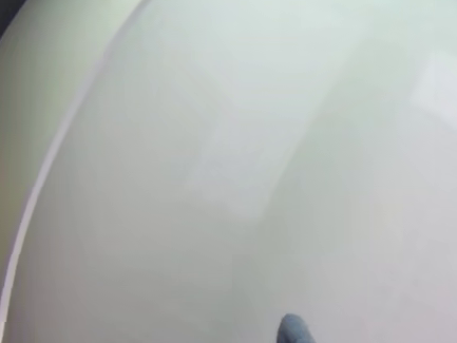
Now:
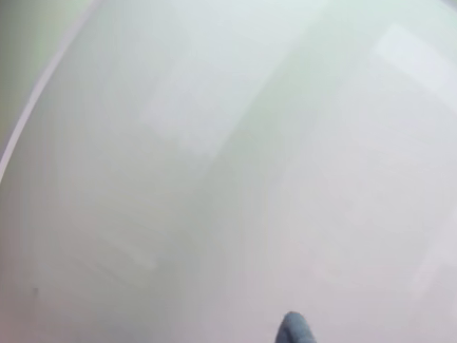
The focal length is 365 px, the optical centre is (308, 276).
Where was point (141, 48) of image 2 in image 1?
[163, 94]
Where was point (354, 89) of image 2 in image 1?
[411, 120]
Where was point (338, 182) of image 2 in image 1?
[407, 232]
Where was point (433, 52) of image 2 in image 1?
out of view
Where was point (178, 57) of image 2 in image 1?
[205, 101]
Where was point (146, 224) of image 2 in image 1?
[183, 298]
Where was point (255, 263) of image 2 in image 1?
[318, 338]
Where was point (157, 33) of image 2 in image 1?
[179, 77]
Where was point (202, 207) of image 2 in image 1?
[248, 275]
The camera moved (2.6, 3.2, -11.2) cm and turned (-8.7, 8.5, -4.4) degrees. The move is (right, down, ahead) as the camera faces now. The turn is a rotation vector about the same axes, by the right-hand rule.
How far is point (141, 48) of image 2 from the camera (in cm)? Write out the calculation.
Match in image 1: (163, 94)
Lens distortion: too large to triangulate
Estimated depth ≈ 58.5 cm
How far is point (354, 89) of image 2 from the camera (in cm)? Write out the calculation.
Match in image 1: (411, 120)
Lens distortion: too large to triangulate
Estimated depth ≈ 63.7 cm
